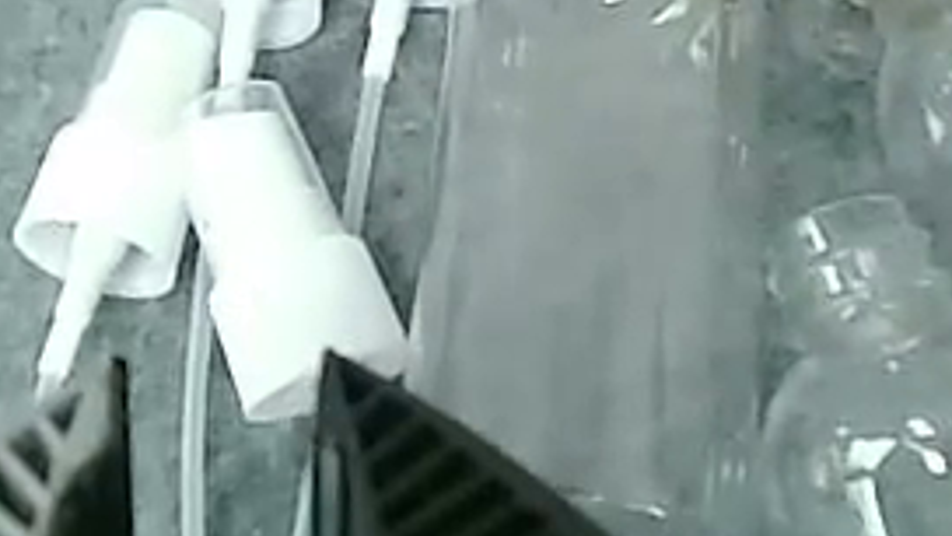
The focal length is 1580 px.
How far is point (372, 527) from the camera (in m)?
0.109
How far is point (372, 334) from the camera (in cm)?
19.7
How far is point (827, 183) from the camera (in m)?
0.214
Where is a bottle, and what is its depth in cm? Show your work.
Pixel: (579, 310)
Endpoints: (438, 144), (749, 162)
Apparent size = sqrt((749 - 438)^2 + (162 - 144)^2) = 312 px
Actual size: about 4.2 cm
Depth = focal length * actual size / apparent size = 1580 * 4.2 / 312 = 21.3 cm
